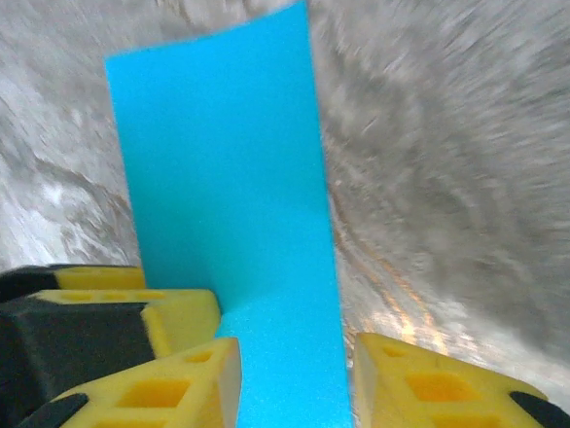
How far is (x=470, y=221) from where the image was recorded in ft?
0.314

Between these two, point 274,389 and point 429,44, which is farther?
point 274,389

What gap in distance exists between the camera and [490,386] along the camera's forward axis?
0.064 m

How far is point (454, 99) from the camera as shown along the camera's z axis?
3.60 inches

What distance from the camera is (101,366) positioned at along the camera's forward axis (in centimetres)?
12.0

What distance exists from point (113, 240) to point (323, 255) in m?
0.155

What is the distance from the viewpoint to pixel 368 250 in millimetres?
118

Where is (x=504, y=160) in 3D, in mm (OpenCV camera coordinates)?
(52, -13, 88)

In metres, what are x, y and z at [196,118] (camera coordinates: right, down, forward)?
(-0.033, -0.036, 0.144)

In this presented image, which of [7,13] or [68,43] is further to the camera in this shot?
[7,13]

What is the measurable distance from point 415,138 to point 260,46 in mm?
61

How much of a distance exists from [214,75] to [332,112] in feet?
0.163

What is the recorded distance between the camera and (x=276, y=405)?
158 mm

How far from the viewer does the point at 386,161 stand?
0.350ft

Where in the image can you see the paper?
(226, 170)

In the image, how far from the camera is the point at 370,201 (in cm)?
11.3

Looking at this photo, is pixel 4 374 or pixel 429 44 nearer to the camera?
pixel 429 44

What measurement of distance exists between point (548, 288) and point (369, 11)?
8.3cm
